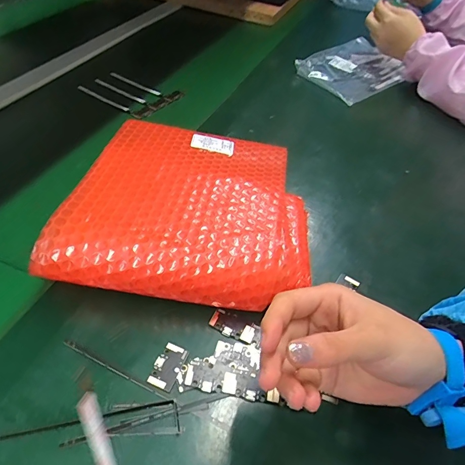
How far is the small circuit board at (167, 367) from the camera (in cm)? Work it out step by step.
Edges: (178, 345), (158, 388)
Actual size ≈ 4.0 cm
Size in the image = √((178 - 158)² + (388 - 345)²) = 47 px
Focal length ≈ 360 px
Depth = focal length × actual size / size in the image = 360 × 4.0 / 47 = 30.6 cm
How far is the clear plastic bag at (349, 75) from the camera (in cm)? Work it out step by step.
Edges: (294, 61), (404, 79)
Actual size ≈ 21.7 cm
Size in the image = √((404 - 294)² + (79 - 61)²) = 111 px
Depth = focal length × actual size / size in the image = 360 × 21.7 / 111 = 70.4 cm
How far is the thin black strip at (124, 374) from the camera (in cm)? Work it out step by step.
Edges: (64, 340), (169, 399)
Actual size ≈ 9.9 cm
Size in the image = √((169 - 64)² + (399 - 340)²) = 120 px
Depth = focal length × actual size / size in the image = 360 × 9.9 / 120 = 29.7 cm
